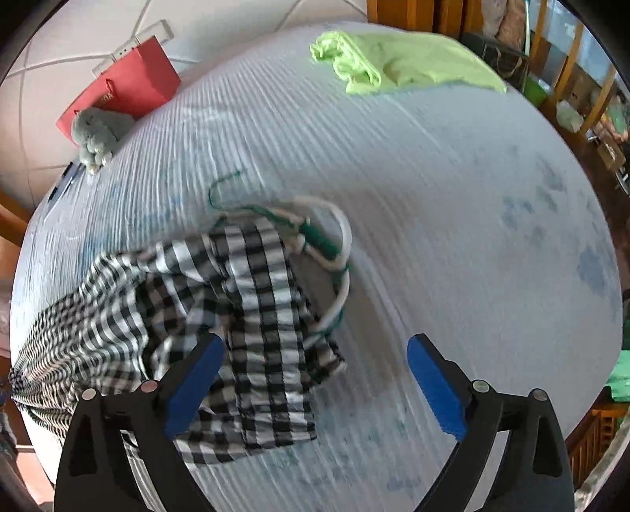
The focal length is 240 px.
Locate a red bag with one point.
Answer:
[126, 91]

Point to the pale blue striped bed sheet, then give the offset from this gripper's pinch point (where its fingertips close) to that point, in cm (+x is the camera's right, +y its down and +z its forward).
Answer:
[433, 189], offset (9.7, -9.9, 4.5)

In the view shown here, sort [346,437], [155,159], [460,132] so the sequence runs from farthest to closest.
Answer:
[155,159] > [460,132] > [346,437]

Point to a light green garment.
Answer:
(401, 63)

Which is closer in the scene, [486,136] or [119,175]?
[486,136]

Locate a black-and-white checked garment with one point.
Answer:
(221, 307)

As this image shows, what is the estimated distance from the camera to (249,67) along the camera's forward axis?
0.305m

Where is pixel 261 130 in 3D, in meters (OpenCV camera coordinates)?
(-0.055, -0.144, 0.224)

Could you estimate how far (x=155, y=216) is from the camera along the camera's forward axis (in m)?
0.210

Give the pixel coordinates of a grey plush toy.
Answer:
(96, 133)

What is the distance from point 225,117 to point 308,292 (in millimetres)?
245

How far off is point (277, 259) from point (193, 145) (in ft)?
0.681

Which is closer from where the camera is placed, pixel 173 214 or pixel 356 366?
pixel 356 366

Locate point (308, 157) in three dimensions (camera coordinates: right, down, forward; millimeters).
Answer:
(-3, -96, 200)

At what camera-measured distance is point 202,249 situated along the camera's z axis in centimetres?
14.3

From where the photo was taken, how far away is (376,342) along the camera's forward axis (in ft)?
0.474

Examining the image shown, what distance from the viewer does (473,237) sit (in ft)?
0.513

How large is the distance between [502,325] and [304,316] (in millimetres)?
143

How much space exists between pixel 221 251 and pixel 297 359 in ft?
0.264

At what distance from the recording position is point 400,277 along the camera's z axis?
15.6cm

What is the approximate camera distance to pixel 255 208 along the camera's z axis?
19.0 centimetres

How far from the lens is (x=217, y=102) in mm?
267
